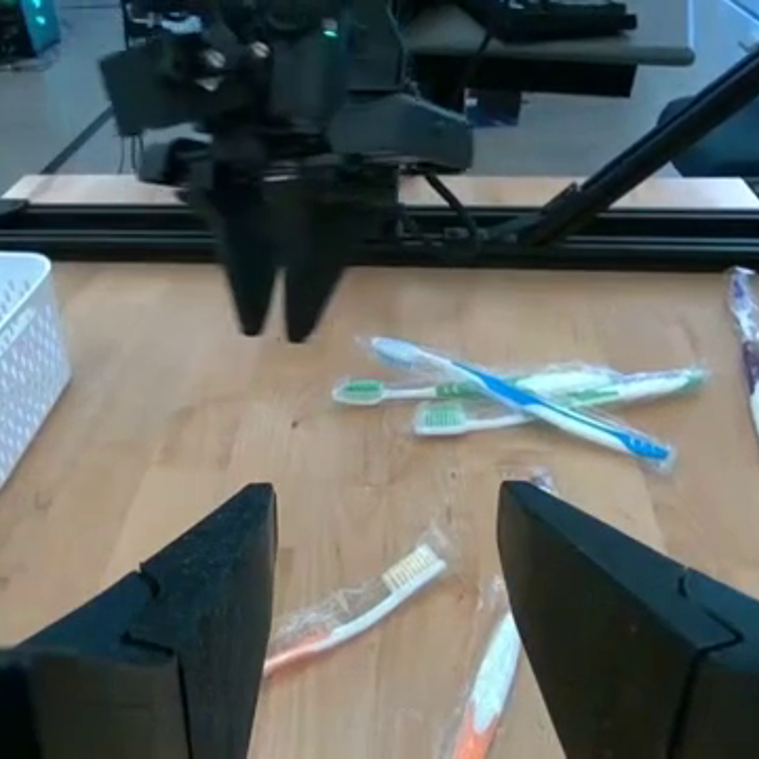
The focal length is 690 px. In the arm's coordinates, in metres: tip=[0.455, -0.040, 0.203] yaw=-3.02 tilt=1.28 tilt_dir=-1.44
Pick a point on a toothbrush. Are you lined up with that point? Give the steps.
Toothbrush: pixel (395, 351)
Going straight down, the gripper lands: below the image
Gap right in the image ≈ 0.033 m
Gap up in the image ≈ 0.310 m
Image right, in the arm's axes = (cos(yaw), sin(yaw)) = (cos(-3.02), sin(-3.02)) = (-0.993, -0.121)
Image up, in the arm's axes = (-sin(yaw), cos(yaw)) = (0.121, -0.993)
Move = gap right × image right + gap up × image up = 0.033 × (-0.993, -0.121) + 0.310 × (0.121, -0.993) = (0.005, -0.312) m
Target = tip + move = (0.455, -0.040) + (0.005, -0.312) = (0.460, -0.352) m
Distance to move = √(0.005² + (-0.312)²) = 0.312 m
Lined up (within 0.02 m)? 0.312 ≥ 0.02, so no
